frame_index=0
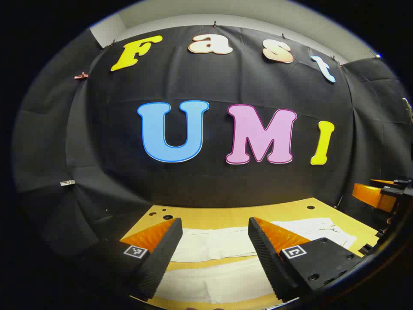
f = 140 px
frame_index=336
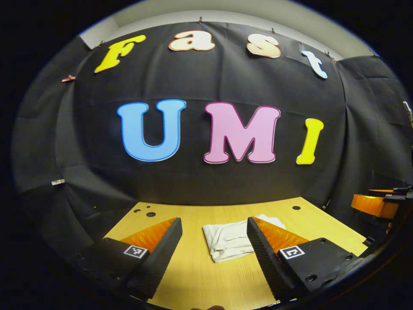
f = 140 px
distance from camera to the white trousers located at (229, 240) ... 0.403 m
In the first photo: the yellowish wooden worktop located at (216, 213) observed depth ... 0.702 m
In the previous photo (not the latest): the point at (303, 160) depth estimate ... 0.630 m
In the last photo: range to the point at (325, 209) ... 0.695 m
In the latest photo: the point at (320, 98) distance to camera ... 0.557 m
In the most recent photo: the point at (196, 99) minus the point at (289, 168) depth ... -0.097 m
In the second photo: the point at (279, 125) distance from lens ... 0.611 m
